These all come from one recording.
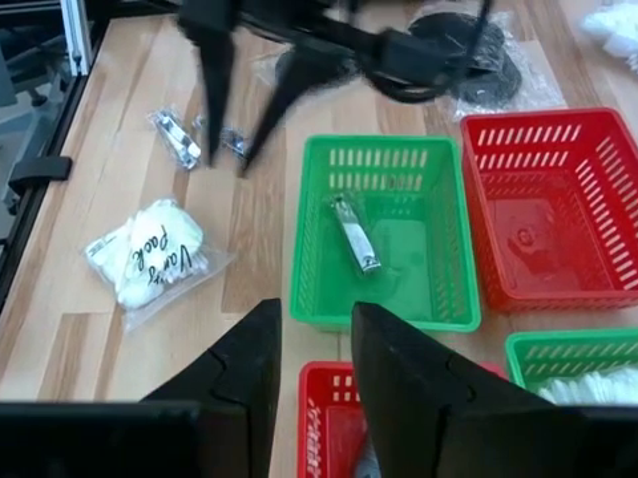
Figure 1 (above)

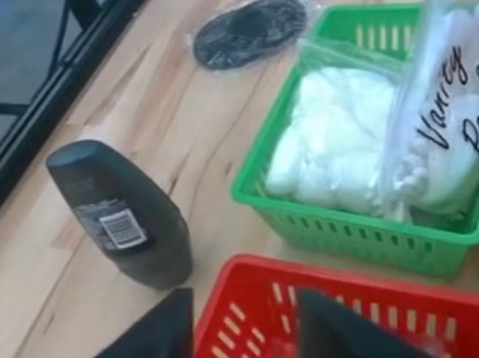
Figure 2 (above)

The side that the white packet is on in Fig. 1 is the left.
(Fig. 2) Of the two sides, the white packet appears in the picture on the right.
